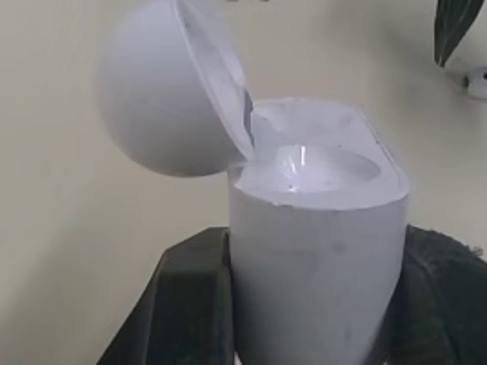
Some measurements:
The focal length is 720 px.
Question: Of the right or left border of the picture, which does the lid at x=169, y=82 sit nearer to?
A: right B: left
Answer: B

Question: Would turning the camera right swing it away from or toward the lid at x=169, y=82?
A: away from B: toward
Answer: A

